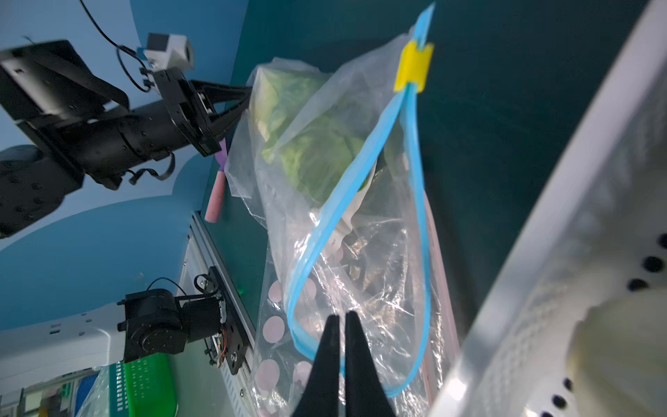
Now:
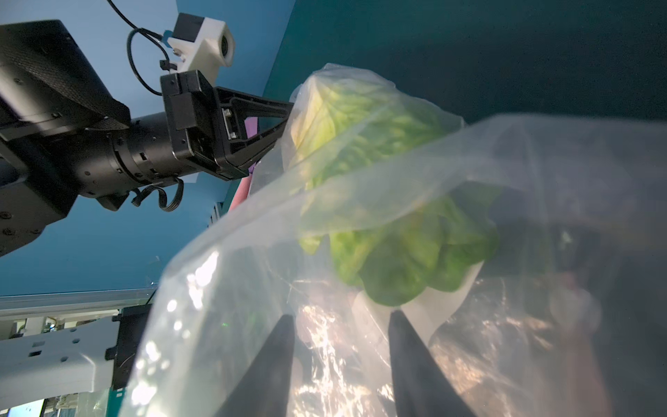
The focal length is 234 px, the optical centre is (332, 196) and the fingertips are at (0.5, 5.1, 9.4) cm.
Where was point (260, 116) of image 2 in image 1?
[225, 100]
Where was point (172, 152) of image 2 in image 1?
[171, 121]
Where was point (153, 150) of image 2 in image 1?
[150, 128]
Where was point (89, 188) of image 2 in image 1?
[98, 166]
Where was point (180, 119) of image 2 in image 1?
[173, 98]
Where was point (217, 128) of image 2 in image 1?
[197, 106]
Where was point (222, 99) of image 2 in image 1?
[197, 87]
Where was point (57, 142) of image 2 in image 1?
[68, 133]
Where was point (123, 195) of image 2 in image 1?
[120, 176]
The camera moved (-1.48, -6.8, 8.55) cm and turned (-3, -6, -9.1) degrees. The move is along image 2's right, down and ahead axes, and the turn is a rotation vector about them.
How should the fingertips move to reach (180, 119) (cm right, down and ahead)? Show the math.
In image 1: (173, 98)
Lens distortion: small, but non-square pixels can throw off triangulation
Estimated depth ≈ 17.6 cm
Right of the camera ≈ -11.5 cm
Down from the camera ≈ -5.4 cm
Offset = (right, down, depth) - fingertips = (-11.5, -5.4, 17.6) - (0.5, 5.1, 9.4) = (-12.0, -10.5, 8.2) cm
Would closing now pinch that exact spot? no
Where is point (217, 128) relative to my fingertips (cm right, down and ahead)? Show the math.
In image 1: (197, 106)
Lens distortion: small, but non-square pixels can throw off triangulation
Estimated depth ≈ 20.0 cm
Right of the camera ≈ -9.9 cm
Down from the camera ≈ -5.4 cm
Offset = (right, down, depth) - fingertips = (-9.9, -5.4, 20.0) - (0.5, 5.1, 9.4) = (-10.4, -10.5, 10.6) cm
Would closing now pinch that exact spot? no
